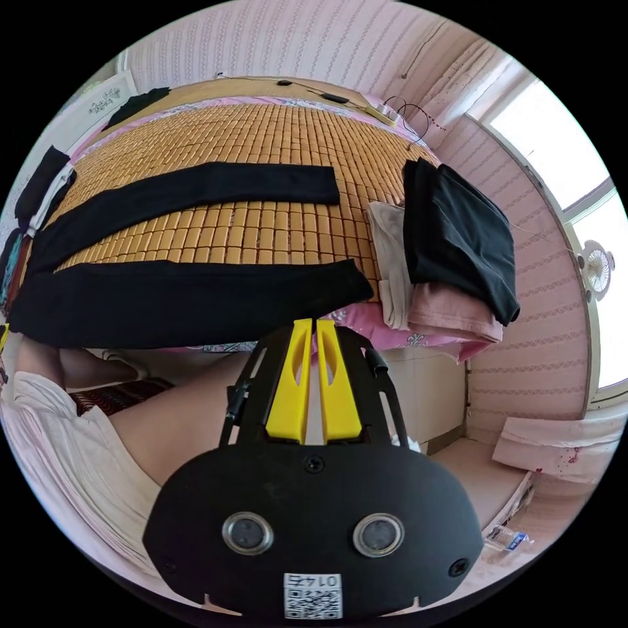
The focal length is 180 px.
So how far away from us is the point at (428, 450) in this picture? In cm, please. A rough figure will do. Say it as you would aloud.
ninety-four centimetres
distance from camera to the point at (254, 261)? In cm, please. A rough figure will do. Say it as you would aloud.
twenty-eight centimetres
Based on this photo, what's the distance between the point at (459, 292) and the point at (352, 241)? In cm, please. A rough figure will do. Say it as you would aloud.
twenty-one centimetres
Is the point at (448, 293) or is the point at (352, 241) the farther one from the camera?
the point at (352, 241)
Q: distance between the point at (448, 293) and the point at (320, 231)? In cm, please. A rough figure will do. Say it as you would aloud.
twenty-five centimetres
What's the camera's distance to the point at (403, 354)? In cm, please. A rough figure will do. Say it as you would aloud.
ninety-eight centimetres
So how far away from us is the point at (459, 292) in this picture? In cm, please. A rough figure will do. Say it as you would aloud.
twenty-four centimetres
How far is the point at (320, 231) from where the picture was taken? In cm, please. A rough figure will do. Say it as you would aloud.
thirty-two centimetres
